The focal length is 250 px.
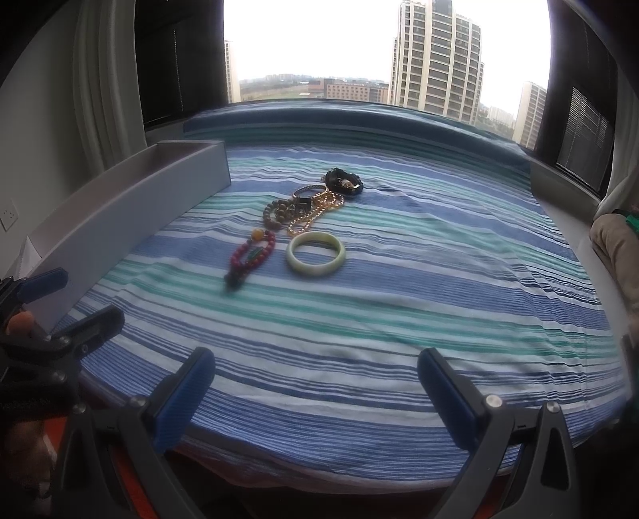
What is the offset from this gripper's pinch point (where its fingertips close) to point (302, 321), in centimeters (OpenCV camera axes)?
(-1.4, 0.7, 9.4)

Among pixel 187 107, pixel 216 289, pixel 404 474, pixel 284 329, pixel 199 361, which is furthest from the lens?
pixel 187 107

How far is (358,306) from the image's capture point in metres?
0.236

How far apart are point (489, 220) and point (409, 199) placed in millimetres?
163

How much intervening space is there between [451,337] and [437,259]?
11.6cm

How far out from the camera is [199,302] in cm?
23.6

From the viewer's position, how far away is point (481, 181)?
51.8 centimetres

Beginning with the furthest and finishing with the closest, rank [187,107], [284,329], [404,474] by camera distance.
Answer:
[187,107], [284,329], [404,474]

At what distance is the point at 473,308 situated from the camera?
23.0cm

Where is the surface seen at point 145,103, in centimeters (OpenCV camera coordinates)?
(-81.1, -80.7, 73.7)

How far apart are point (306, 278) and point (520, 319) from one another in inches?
10.35

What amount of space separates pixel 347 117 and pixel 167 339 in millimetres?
722

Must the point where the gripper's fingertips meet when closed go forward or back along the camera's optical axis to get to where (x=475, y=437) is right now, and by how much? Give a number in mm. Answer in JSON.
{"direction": "back", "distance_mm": 77}

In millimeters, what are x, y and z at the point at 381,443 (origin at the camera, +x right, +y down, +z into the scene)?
(47, 122, 142)

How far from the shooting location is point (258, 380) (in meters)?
0.180

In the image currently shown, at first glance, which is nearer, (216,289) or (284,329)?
(284,329)

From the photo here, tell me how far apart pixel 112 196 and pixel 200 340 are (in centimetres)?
50.6

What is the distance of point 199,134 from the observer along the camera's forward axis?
0.715 metres

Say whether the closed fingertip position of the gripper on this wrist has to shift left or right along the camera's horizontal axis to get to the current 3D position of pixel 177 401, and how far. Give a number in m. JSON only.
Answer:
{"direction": "left", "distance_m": 0.049}

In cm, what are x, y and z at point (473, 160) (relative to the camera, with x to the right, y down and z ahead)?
(49.8, -36.1, 60.6)

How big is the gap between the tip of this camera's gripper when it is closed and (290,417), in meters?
0.078

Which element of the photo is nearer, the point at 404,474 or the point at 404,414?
the point at 404,474

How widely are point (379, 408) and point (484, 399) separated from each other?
0.119 meters

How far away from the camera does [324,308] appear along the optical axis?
0.234 metres

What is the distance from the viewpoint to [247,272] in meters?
0.268

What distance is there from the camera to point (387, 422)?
0.154m

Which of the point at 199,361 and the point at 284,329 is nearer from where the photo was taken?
the point at 199,361
